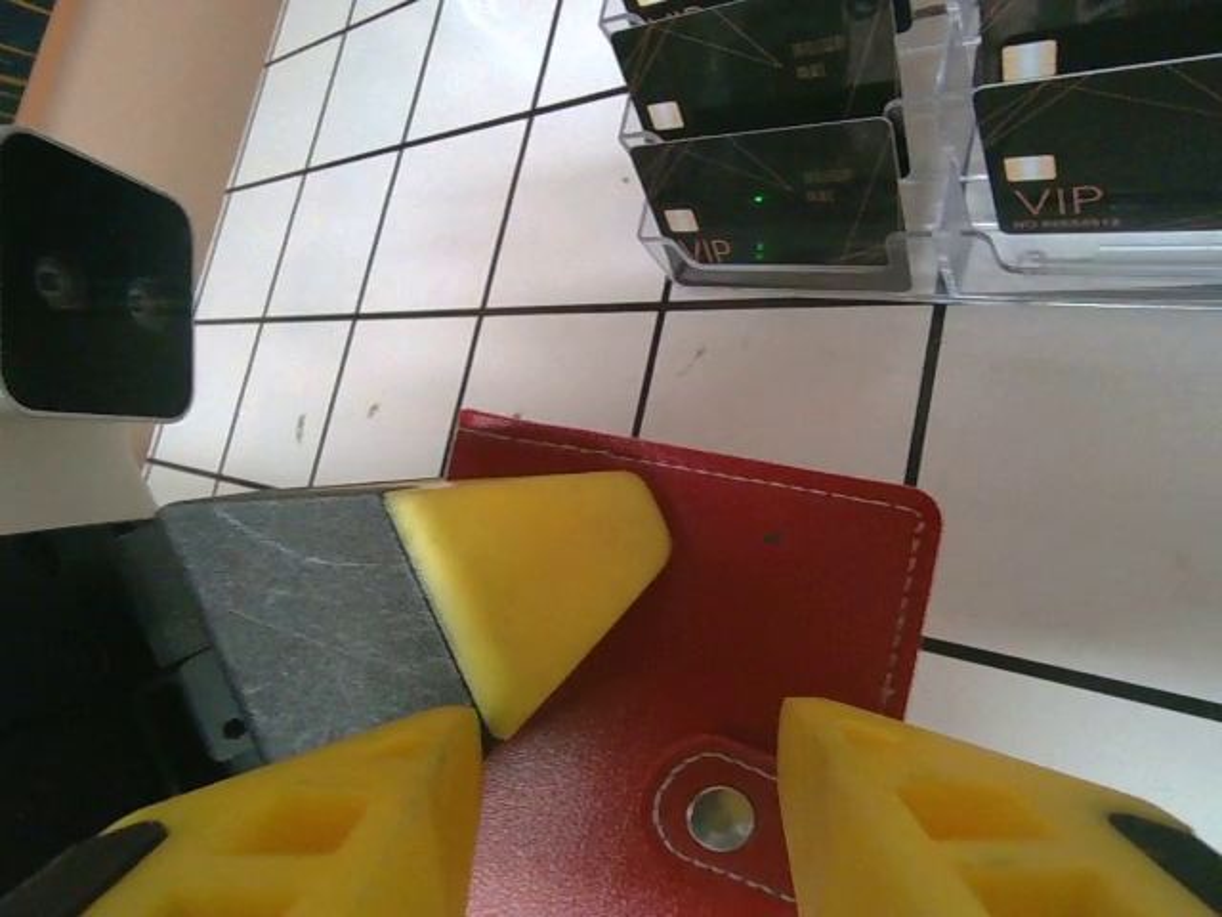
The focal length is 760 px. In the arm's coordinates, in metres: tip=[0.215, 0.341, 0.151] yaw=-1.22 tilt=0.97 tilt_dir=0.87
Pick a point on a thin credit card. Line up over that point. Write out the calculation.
Thin credit card: pixel (749, 65)
Spot straight below the gripper: (934, 732)
Gap right in the picture ≈ -0.006 m
Gap up in the picture ≈ 0.177 m
Picture right, in the arm's axes = (cos(yaw), sin(yaw)) = (cos(-1.22), sin(-1.22)) = (0.344, -0.939)
Picture up, in the arm's axes = (-sin(yaw), cos(yaw)) = (0.939, 0.344)
Move = gap right · picture right + gap up · picture up = -0.006 · (0.344, -0.939) + 0.177 · (0.939, 0.344) = (0.164, 0.067) m
Target = tip + move = (0.215, 0.341) + (0.164, 0.067) = (0.379, 0.408) m
Distance to move = √(0.164² + 0.067²) = 0.177 m
Lined up to begin with (within 0.02 m)? 0.177 ≥ 0.02, so no
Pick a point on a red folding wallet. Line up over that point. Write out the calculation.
Red folding wallet: pixel (791, 593)
Spot straight below the gripper: (934, 732)
Gap right in the picture ≈ 0.013 m (measured parallel to the ground, though from here the point appears left of the landing spot)
Gap up in the picture ≈ 0.020 m
Picture right, in the arm's axes = (cos(yaw), sin(yaw)) = (cos(-1.22), sin(-1.22)) = (0.344, -0.939)
Picture up, in the arm's axes = (-sin(yaw), cos(yaw)) = (0.939, 0.344)
Move = gap right · picture right + gap up · picture up = 0.013 · (0.344, -0.939) + 0.020 · (0.939, 0.344) = (0.023, -0.005) m
Target = tip + move = (0.215, 0.341) + (0.023, -0.005) = (0.238, 0.336) m
Distance to move = √(0.023² + (-0.005)²) = 0.024 m
Lined up to begin with (within 0.02 m)? 0.024 ≥ 0.02, so no
